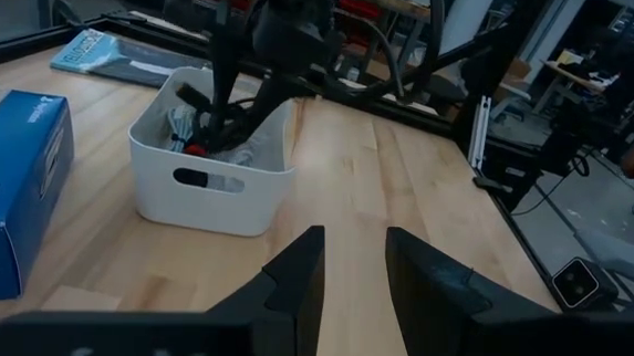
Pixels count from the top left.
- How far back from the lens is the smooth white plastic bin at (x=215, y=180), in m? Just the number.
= 0.294
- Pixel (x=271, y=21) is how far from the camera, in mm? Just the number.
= 260
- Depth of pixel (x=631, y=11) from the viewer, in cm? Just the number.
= 321.2
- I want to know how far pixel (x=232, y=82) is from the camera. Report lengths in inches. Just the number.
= 12.5
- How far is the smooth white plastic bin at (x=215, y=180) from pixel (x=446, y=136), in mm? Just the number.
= 575
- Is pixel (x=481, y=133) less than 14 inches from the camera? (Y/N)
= N
